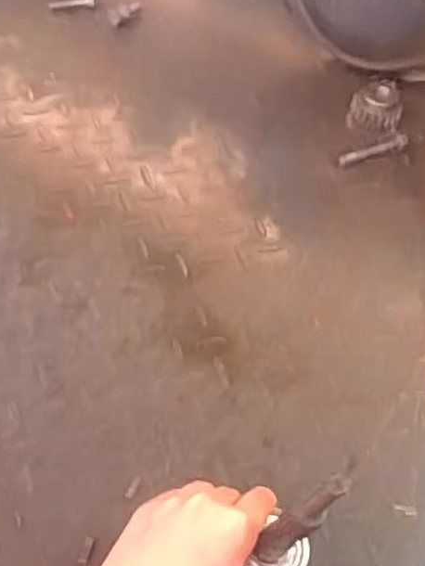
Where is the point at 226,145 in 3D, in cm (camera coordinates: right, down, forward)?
(1.2, -13.2, 70.6)

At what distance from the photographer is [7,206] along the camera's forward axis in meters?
0.629

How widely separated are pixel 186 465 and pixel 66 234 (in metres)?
0.247

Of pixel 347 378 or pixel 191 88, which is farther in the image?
pixel 191 88

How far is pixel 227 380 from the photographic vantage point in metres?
0.536

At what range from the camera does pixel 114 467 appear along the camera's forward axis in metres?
0.477

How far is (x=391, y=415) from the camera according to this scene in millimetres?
531

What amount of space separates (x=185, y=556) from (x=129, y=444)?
0.491ft

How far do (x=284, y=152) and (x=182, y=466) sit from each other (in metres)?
0.351

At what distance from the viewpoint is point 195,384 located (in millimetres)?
530

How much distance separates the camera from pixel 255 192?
668 millimetres

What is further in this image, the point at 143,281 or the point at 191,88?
the point at 191,88

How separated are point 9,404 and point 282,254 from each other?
0.276m

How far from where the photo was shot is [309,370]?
0.549m

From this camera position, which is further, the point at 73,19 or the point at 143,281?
the point at 73,19

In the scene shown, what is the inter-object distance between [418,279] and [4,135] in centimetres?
41.7

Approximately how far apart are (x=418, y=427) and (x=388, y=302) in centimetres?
12.1

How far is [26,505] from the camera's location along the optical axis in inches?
17.83

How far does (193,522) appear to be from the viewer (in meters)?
0.360

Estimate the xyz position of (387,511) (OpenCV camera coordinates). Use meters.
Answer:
(0.127, 0.165, 0.481)

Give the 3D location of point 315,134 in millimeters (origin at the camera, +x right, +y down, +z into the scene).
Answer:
(101, -144, 723)
